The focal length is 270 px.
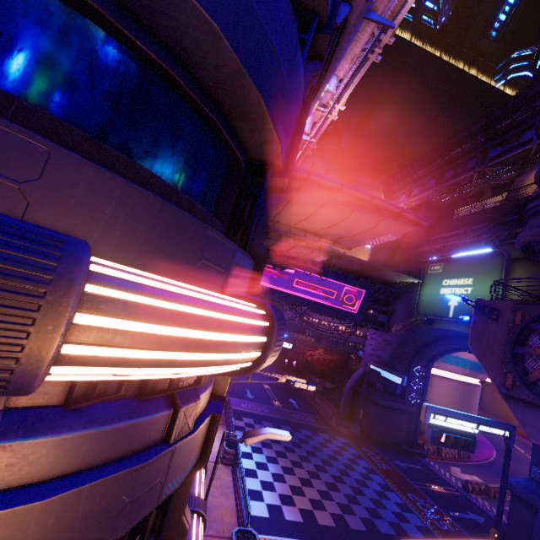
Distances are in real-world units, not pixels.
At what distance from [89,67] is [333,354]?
2124 inches

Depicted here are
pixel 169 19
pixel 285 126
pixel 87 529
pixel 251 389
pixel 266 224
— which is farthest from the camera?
pixel 251 389

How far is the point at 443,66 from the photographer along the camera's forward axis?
226 feet

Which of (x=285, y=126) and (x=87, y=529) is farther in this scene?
(x=285, y=126)

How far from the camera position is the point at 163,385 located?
308 centimetres

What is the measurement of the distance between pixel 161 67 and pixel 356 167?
85496mm

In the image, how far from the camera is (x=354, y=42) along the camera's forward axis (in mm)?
8367

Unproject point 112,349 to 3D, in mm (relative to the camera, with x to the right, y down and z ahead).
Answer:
(-888, 450, 1523)

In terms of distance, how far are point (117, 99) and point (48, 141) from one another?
1.19 metres

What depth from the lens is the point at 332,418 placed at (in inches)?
1163

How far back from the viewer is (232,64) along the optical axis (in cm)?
280

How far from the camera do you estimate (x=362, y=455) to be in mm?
23047

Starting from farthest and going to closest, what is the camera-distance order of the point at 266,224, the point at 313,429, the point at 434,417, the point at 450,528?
the point at 313,429, the point at 450,528, the point at 434,417, the point at 266,224

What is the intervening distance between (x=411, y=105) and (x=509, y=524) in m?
84.2

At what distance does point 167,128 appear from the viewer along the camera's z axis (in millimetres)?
3002

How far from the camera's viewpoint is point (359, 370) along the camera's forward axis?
3172cm

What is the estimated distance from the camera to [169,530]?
4.28 m

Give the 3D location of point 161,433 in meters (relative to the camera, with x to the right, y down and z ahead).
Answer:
(-1.19, 1.79, 2.96)

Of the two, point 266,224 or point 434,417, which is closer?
point 266,224

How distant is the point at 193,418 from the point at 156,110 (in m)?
3.60

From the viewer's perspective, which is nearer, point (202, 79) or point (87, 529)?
point (87, 529)

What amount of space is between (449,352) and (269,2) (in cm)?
3224

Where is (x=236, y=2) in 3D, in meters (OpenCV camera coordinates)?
(-0.32, -2.60, 2.62)
